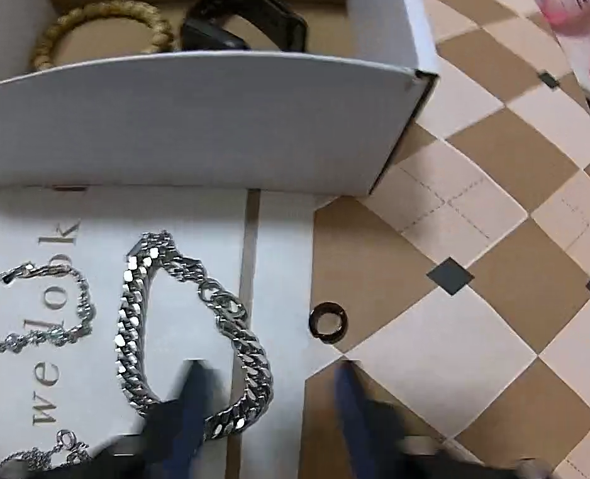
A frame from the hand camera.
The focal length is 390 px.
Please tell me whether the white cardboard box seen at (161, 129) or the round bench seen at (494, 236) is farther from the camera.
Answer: the round bench
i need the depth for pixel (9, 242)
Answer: 13.3 cm
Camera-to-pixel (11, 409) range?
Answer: 11.2 cm
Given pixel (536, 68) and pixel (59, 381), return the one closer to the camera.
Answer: pixel (59, 381)
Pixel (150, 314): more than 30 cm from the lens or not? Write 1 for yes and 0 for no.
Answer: 0
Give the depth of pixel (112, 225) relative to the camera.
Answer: 13.8 cm
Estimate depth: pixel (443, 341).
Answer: 13.1 cm
